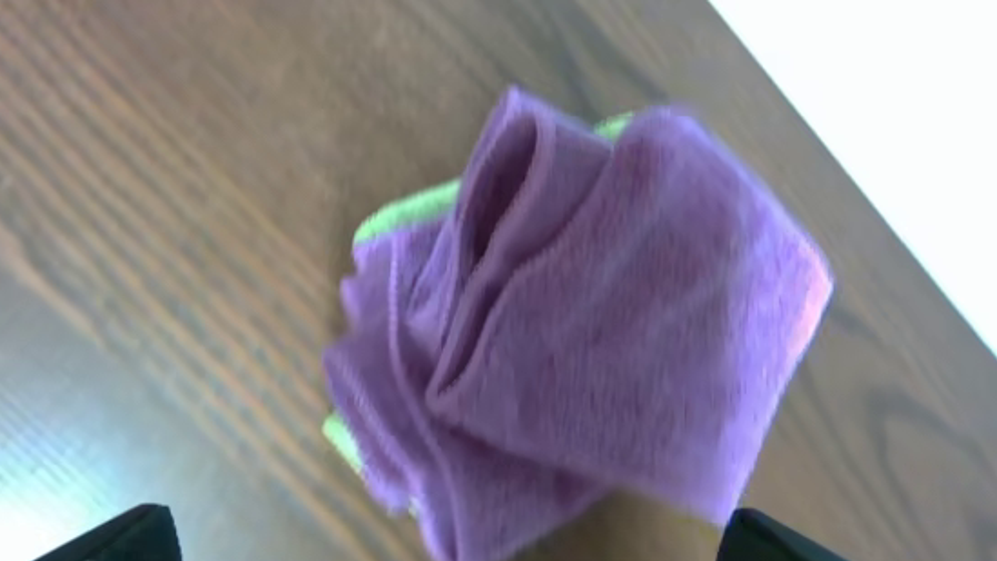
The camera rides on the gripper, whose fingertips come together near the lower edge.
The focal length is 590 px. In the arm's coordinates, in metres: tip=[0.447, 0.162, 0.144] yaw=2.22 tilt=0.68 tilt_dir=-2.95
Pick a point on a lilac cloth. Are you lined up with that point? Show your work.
Lilac cloth: pixel (560, 364)
Where the gripper would land, going straight down: (313, 460)
Offset right in the image ~ 0.061 m
Offset up in the image ~ 0.034 m
Image right, in the arm's axes = (cos(yaw), sin(yaw)) = (cos(2.22), sin(2.22)) = (-0.605, 0.797)
Image up, in the arm's axes = (-sin(yaw), cos(yaw)) = (-0.797, -0.605)
Move = offset right * image right + offset up * image up = 0.061 * (-0.605, 0.797) + 0.034 * (-0.797, -0.605) = (-0.064, 0.028) m
New position = tip + move = (0.447, 0.162) + (-0.064, 0.028) = (0.383, 0.190) m
Distance to move = sqrt((-0.064)**2 + 0.028**2) = 0.070 m
Lined up (within 0.02 m)? 0.070 >= 0.02, so no
